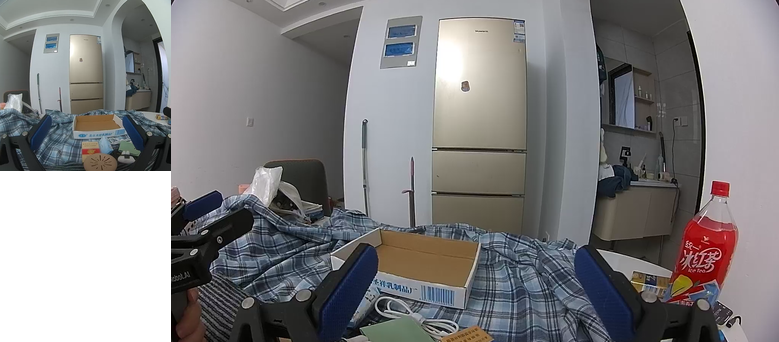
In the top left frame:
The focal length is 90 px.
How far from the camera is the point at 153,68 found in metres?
1.66

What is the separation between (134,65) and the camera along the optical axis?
200.5 centimetres

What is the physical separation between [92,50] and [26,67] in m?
3.25

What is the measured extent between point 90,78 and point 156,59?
1816 millimetres

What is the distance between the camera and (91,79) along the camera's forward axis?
4.315ft

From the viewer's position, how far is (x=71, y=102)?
1.27 m

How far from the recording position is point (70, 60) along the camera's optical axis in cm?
126.0

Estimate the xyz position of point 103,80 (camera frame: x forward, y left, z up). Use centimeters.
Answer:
(192.5, -42.0, 10.5)

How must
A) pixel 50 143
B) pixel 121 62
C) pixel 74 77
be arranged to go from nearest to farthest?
pixel 50 143, pixel 74 77, pixel 121 62

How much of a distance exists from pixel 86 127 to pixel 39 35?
222.7cm

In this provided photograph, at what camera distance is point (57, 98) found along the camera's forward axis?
1732mm

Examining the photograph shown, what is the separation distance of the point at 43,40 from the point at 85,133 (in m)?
2.10

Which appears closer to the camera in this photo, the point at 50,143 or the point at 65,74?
the point at 50,143

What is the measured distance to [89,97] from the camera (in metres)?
1.31

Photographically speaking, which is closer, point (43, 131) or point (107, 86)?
point (43, 131)

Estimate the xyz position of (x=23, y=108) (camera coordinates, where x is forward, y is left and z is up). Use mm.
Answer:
(418, 389, -137)

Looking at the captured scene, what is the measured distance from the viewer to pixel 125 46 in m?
1.97

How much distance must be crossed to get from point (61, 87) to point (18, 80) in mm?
2190

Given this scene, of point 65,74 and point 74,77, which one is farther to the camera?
point 65,74

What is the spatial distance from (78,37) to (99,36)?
0.38 meters

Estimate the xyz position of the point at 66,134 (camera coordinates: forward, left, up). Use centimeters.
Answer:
(32.6, 8.4, -21.2)

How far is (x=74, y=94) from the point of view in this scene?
1.28 meters

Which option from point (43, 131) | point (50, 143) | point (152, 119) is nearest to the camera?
point (43, 131)
